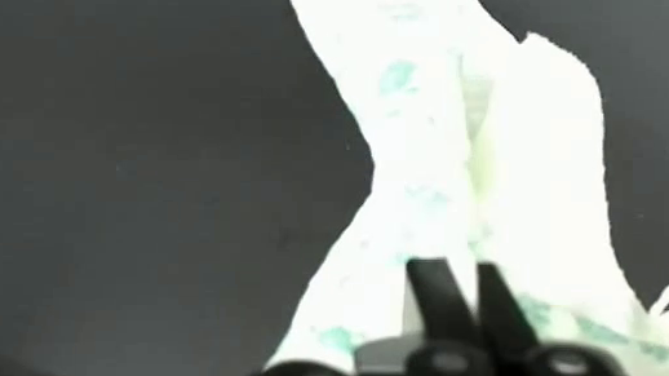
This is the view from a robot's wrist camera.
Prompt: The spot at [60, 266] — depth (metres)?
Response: 0.445 metres

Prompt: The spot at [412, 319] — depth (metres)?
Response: 0.151 metres

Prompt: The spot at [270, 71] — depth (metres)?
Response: 0.398 metres

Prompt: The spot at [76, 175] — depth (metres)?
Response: 0.425 metres

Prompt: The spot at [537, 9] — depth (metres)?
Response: 0.376 metres

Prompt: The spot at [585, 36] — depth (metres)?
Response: 0.378 metres

